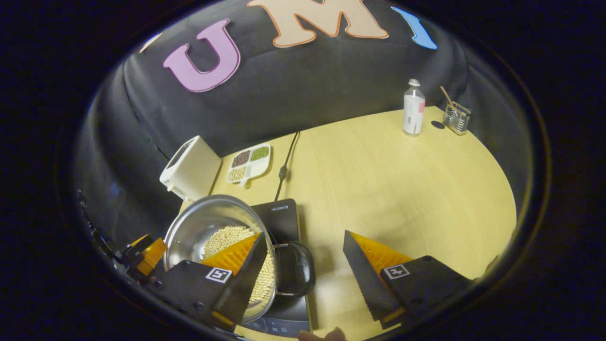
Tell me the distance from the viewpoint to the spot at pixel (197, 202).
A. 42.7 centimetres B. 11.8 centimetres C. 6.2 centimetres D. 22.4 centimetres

D.

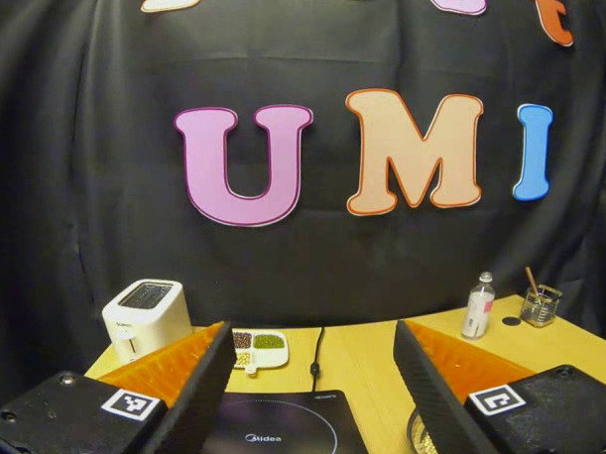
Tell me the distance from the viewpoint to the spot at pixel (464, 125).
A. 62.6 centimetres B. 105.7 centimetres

A.

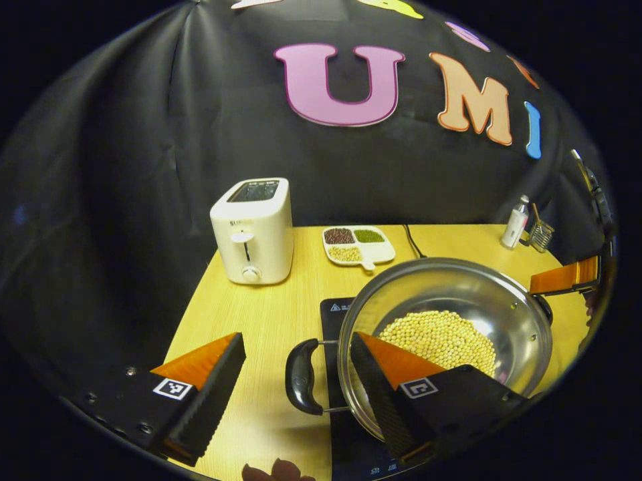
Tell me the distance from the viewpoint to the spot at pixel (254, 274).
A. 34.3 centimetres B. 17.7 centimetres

A.

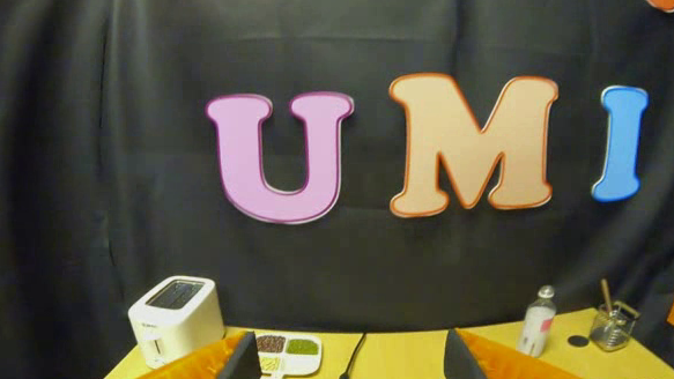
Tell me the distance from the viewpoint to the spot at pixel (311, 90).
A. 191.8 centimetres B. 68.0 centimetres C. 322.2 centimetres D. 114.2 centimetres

B.

